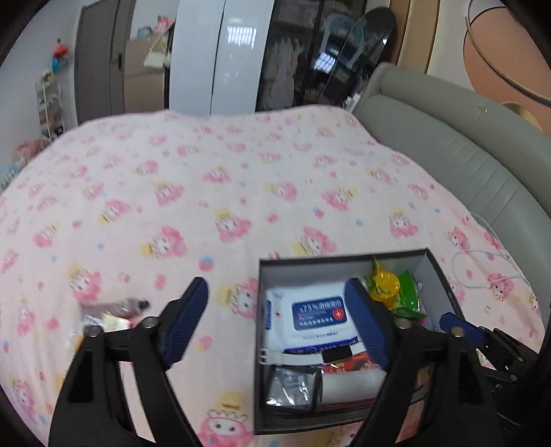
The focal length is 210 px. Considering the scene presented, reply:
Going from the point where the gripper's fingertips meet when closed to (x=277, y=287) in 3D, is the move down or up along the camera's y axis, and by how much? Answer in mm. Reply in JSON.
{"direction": "down", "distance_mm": 62}

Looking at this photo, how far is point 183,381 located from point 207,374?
0.121ft

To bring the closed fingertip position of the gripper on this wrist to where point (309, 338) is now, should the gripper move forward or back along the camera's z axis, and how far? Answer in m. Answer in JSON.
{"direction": "forward", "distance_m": 0.121}

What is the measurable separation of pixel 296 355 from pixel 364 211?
38.9cm

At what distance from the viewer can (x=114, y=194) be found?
17.88 inches

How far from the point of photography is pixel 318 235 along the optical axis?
0.478 meters

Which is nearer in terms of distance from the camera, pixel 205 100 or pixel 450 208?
pixel 450 208

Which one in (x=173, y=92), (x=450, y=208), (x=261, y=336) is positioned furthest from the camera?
(x=173, y=92)

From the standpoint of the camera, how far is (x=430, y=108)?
63.8 centimetres

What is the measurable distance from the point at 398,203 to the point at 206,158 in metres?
0.608

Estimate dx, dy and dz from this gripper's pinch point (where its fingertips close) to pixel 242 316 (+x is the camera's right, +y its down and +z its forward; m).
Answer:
(-0.050, 0.116, 0.191)

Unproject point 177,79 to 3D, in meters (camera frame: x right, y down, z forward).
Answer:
(-0.806, -1.213, 1.326)

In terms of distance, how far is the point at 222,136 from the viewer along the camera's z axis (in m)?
0.805

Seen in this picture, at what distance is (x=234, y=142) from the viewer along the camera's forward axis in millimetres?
790

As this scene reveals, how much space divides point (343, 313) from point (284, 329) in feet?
0.284

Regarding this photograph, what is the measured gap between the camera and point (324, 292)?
0.973 feet

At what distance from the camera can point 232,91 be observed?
1494 mm

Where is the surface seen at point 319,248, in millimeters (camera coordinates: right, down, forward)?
(98, 53, 451)

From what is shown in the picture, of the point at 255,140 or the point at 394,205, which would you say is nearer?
the point at 394,205

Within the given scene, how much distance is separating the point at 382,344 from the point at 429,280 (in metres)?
0.328

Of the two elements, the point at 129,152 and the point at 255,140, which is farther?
the point at 255,140

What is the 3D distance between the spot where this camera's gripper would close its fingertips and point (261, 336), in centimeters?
15.2

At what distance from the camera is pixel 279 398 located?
20.4 cm

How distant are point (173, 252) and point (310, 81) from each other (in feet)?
6.029

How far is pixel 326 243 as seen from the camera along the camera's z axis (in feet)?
1.514

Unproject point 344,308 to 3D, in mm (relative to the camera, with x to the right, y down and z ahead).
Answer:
(101, 120, 273)

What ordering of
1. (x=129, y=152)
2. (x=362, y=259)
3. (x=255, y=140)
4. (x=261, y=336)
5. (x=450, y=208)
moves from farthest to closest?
(x=255, y=140)
(x=129, y=152)
(x=450, y=208)
(x=362, y=259)
(x=261, y=336)
